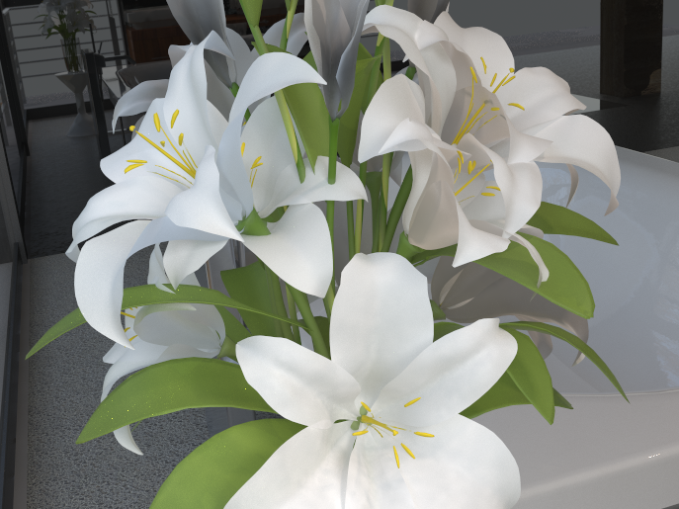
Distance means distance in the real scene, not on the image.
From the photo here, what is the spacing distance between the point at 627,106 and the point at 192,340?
4.34 m

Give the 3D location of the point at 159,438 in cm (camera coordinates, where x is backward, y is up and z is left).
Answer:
(-228, -48, 47)

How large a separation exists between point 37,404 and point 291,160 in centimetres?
213

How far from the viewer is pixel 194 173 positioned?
0.58m

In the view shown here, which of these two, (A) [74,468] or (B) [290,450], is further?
(A) [74,468]

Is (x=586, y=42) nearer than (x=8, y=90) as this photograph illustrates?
No

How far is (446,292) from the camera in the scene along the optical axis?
83 cm

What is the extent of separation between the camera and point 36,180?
12.4ft

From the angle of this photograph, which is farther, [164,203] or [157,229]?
[164,203]

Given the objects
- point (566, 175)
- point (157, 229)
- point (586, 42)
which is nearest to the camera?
point (157, 229)

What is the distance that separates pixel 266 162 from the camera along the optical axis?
65 cm

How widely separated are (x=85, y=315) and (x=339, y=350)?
0.16 metres

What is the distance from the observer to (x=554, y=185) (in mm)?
2732

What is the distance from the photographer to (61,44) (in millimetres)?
3670

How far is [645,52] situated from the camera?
4.59 metres

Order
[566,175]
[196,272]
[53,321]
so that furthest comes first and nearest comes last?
[53,321]
[566,175]
[196,272]

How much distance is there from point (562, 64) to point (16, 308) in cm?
290

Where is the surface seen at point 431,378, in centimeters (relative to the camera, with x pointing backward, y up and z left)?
(-58, -8, -6)

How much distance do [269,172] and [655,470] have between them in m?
0.74

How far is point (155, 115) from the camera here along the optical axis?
0.57 metres

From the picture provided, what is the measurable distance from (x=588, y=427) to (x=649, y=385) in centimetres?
107

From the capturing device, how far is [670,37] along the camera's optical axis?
15.1 feet

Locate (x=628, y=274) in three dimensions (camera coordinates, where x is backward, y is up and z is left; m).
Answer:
(-2.39, -0.05, -0.79)
